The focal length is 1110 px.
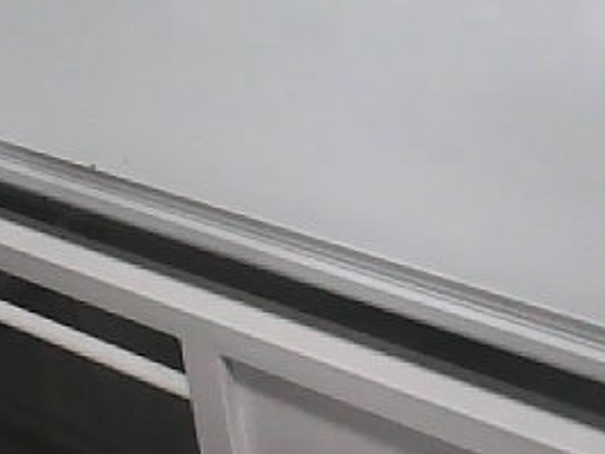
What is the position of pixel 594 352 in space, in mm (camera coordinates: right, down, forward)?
(86, 37, 343)

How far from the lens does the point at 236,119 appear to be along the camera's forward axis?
1.194 feet

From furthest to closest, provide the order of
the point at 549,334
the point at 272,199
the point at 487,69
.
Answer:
the point at 272,199 > the point at 549,334 > the point at 487,69

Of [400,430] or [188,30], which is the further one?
[400,430]

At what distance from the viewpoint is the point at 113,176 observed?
0.413 meters

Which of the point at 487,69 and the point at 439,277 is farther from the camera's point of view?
the point at 439,277

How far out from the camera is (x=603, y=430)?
37.7 centimetres

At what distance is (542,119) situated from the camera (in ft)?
1.011

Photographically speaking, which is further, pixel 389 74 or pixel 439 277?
pixel 439 277

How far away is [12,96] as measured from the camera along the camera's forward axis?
0.416m

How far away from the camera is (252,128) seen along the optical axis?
1.190ft

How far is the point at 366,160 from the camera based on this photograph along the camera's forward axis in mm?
346

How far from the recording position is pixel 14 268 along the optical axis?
1.561 feet

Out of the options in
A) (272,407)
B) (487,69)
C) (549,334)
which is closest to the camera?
(487,69)

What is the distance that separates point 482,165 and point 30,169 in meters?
0.189

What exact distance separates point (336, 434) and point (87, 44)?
7.23 inches

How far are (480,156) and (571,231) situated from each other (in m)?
0.033

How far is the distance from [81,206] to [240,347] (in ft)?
0.272

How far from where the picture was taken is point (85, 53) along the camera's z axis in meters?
0.381

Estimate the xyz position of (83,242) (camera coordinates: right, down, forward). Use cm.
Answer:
(-9.2, 0.7, 46.4)

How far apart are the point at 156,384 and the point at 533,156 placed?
23.0 cm

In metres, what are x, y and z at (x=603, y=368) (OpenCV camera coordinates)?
(0.088, 0.042, 0.342)

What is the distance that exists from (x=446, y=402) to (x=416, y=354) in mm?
27
